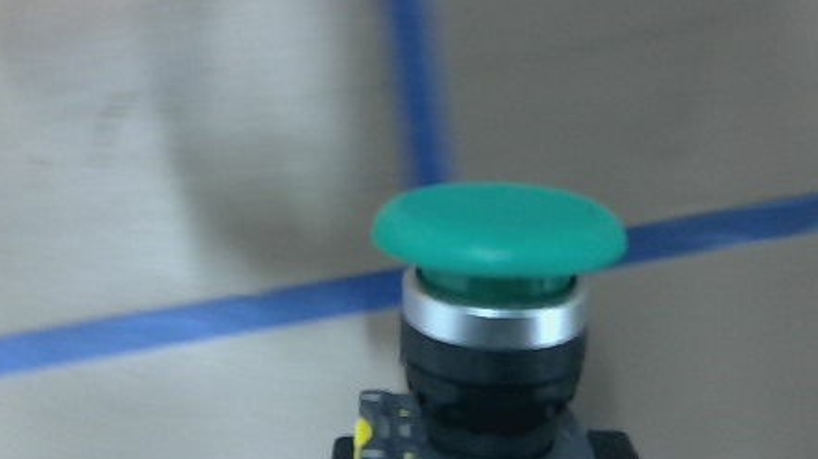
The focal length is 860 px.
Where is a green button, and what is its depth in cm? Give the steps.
Position in the image: (496, 235)
Opposite edges: (378, 244), (626, 244)
Size in the image = 626 − 378 = 248 px
Real size ≈ 3.7 cm
Depth = focal length × real size ÷ size in the image = 860 × 3.7 ÷ 248 = 12.8 cm
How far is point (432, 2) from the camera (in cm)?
21.9
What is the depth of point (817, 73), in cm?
22.8
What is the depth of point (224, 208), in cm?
22.4
